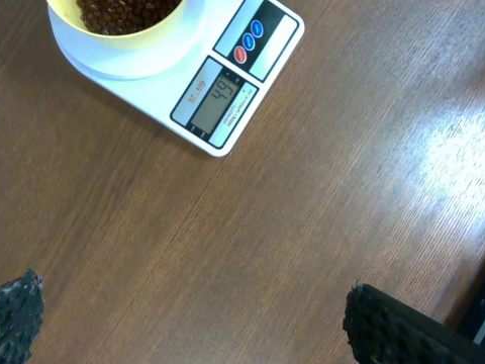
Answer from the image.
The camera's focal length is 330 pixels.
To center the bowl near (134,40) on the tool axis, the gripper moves 5 centimetres left and 6 centimetres up.
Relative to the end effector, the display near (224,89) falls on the right.
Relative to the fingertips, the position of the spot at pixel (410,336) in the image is lower.
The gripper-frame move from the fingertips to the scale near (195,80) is 0 centimetres left, 3 centimetres up and 23 centimetres forward.
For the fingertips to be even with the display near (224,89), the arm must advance 23 centimetres.
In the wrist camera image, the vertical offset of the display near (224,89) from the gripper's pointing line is 2 centimetres up.
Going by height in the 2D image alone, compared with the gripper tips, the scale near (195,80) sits higher.
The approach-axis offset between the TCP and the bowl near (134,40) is 20 centimetres.
